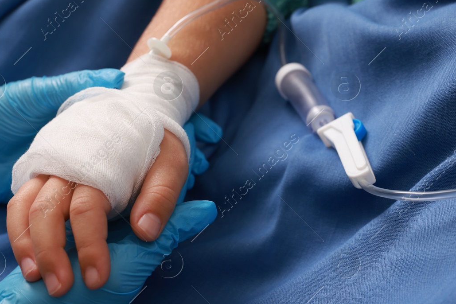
The white gauze bandage seen at column 114, row 131 — depth? A rough figure will do. Approx. 324 millimetres
Is the white tube clip seen at column 348, row 150 in excess of 680 millimetres from the lens? No
Report the depth value at the point at column 266, row 233. A rough figure will do. Approx. 346 millimetres
Pick the nearer of the point at column 29, row 285 and the point at column 330, row 162. The point at column 29, row 285
What's the as-the-crow-flies distance from the white gauze bandage seen at column 114, row 131 to the point at column 266, row 233? A rough figure will do. Approx. 113 millimetres
